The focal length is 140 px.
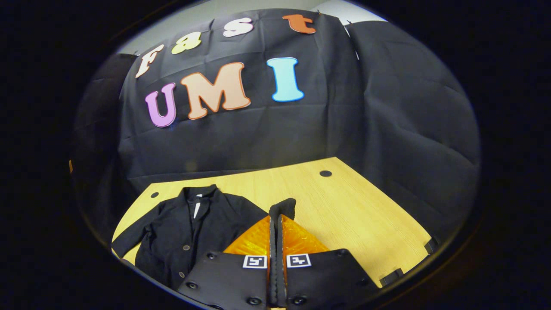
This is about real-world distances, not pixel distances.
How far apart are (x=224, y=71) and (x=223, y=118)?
12.11 inches

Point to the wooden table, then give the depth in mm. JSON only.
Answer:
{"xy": [345, 215], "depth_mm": 338}

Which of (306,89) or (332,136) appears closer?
(306,89)

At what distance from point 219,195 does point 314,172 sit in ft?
1.319

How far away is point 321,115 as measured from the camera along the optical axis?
67.0 centimetres

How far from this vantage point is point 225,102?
0.651 meters

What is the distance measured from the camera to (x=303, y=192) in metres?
0.476

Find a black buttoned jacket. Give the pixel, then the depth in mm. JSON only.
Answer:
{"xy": [185, 232], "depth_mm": 329}

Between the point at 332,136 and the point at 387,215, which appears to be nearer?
the point at 387,215

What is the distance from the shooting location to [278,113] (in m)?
0.685

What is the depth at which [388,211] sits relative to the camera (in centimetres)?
30.1

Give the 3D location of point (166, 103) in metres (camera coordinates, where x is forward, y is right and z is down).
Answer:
(0.603, -0.657, -0.460)

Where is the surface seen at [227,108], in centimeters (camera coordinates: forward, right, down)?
(67.0, -24.3, -36.2)

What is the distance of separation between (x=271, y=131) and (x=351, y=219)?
60.3cm

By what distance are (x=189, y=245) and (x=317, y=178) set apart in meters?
0.525

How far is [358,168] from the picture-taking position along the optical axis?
831 millimetres

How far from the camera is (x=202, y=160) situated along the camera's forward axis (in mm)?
800

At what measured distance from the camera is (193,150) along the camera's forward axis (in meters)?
0.767

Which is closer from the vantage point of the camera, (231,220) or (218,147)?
(231,220)
